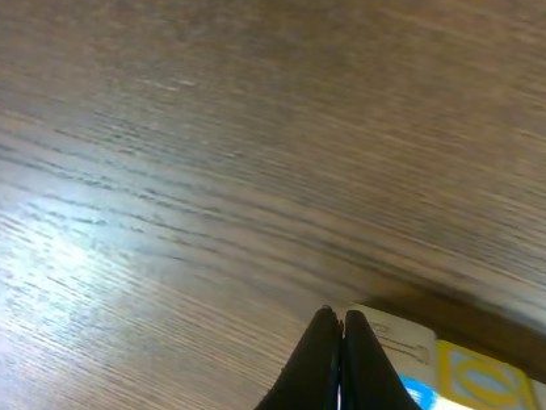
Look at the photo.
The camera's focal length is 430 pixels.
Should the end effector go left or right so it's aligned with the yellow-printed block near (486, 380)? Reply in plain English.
To center on the yellow-printed block near (486, 380), the arm must translate right.
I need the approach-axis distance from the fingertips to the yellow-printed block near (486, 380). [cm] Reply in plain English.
Looking down the gripper's axis, the fingertips are behind the yellow-printed block near (486, 380) by 2.1cm.
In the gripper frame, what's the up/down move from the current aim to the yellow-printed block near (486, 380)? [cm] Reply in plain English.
Aligning the fingers with the yellow-printed block near (486, 380), as seen in the wrist camera, takes a vertical move of 4.0cm down.
